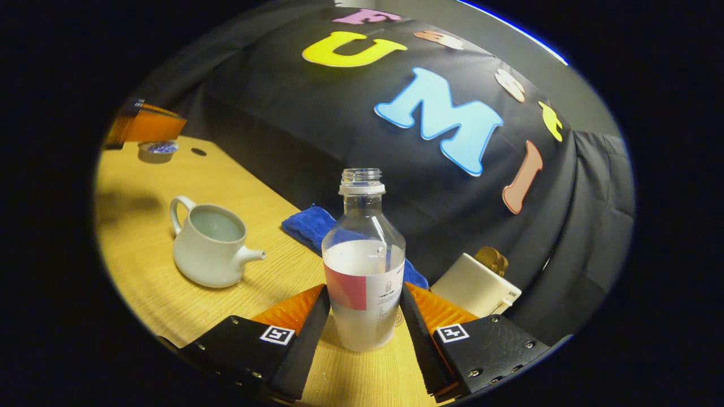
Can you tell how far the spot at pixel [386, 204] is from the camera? I'd estimate 18.0 in.
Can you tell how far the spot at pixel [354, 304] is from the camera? I'd estimate 3.9 in.
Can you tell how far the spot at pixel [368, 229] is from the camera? I'd estimate 4.0 in.
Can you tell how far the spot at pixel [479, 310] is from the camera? I'd estimate 9.6 in.
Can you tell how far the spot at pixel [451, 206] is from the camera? I'd estimate 18.2 in.
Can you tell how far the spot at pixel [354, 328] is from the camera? I'd estimate 4.2 in.
